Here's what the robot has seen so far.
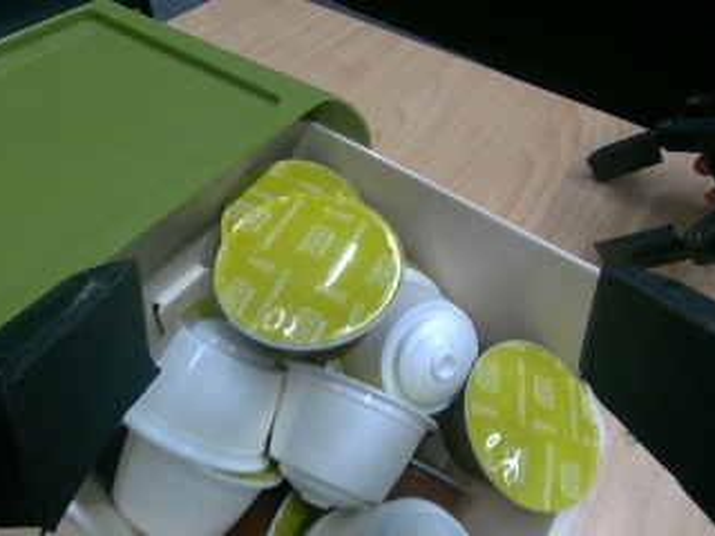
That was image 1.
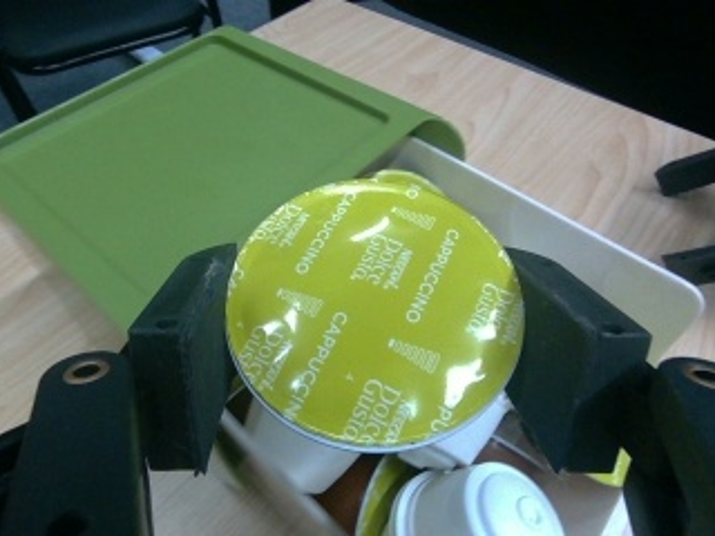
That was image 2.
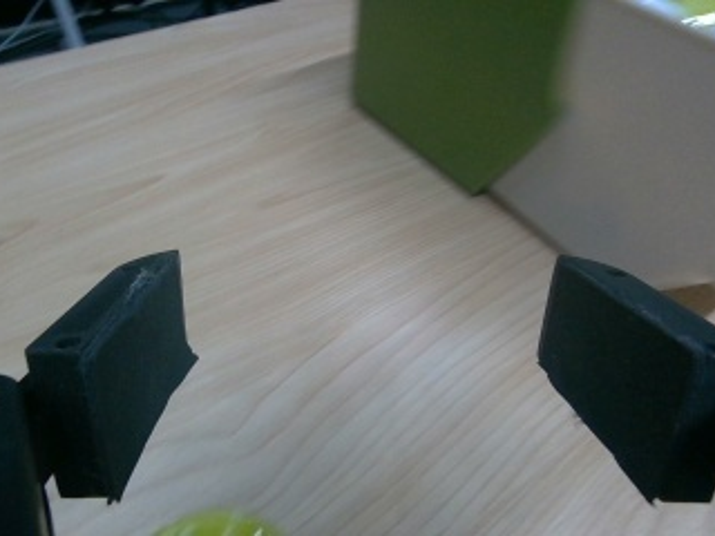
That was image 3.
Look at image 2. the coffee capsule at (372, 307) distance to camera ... 7.5 centimeters
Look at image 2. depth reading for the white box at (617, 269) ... 17.8 centimeters
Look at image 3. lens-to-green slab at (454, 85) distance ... 24.9 centimeters
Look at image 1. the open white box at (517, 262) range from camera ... 16.0 centimeters
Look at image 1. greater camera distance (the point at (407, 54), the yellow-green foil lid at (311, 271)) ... the point at (407, 54)
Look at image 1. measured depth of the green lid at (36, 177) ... 13.4 centimeters
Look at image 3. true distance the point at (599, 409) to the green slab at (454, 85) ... 20.1 centimeters
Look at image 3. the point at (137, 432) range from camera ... 7.4 centimeters
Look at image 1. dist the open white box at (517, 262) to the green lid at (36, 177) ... 14.9 centimeters
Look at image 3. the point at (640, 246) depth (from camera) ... 21.3 centimeters
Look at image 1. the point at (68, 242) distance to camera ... 11.9 centimeters
